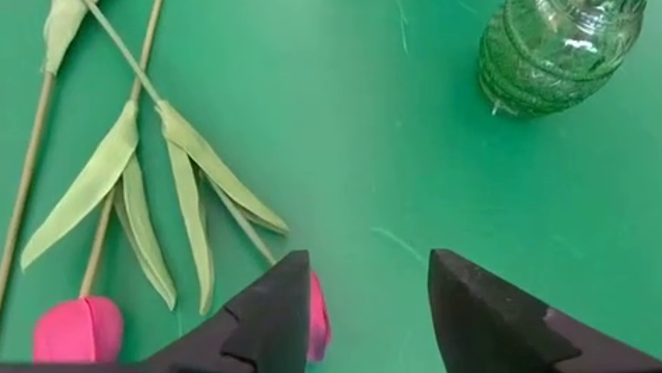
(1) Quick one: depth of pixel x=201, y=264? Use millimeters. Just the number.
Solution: 222
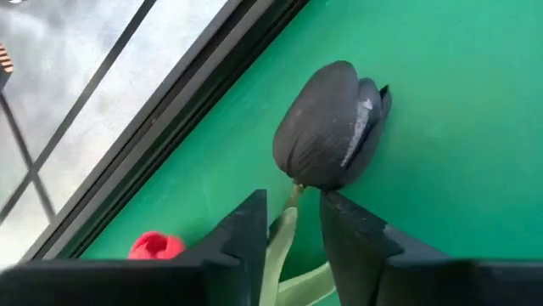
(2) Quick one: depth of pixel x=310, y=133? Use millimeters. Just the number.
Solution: 95
